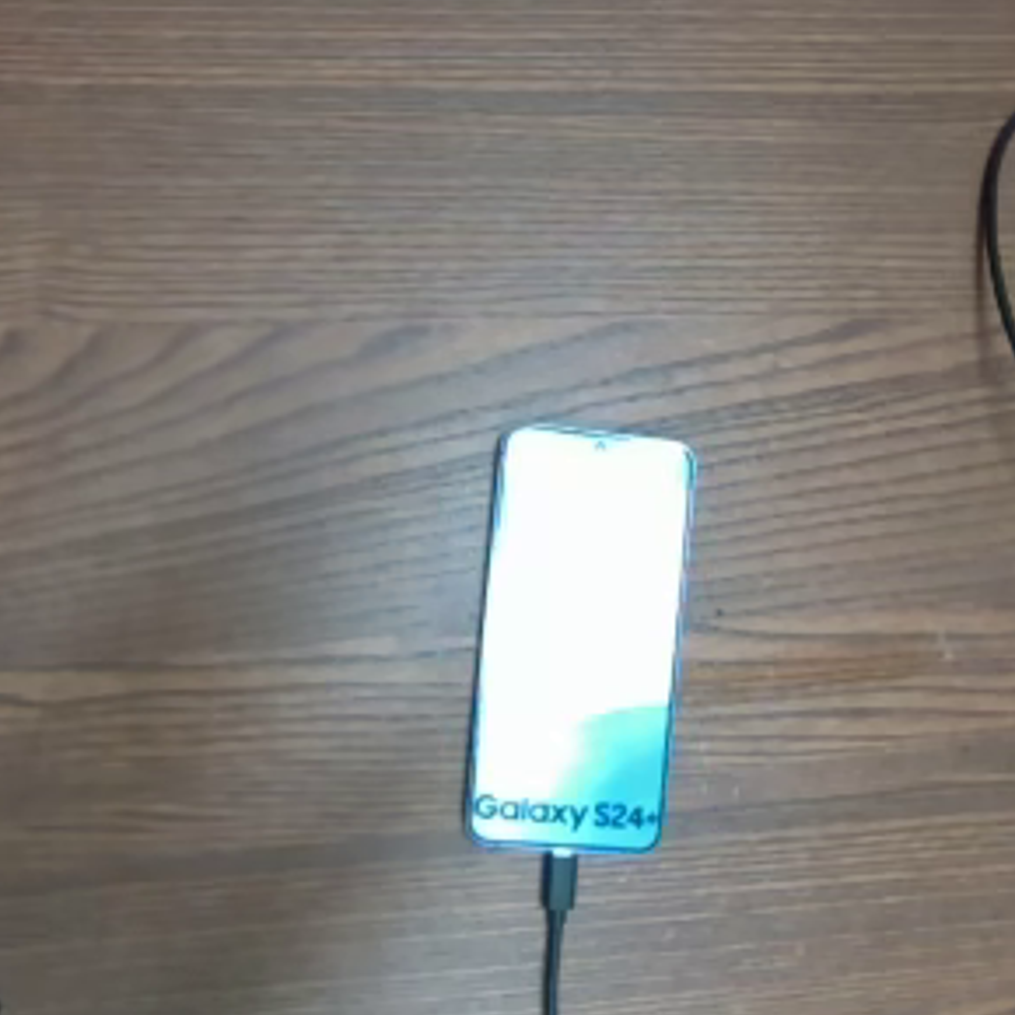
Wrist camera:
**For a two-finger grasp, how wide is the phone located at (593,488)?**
77 mm

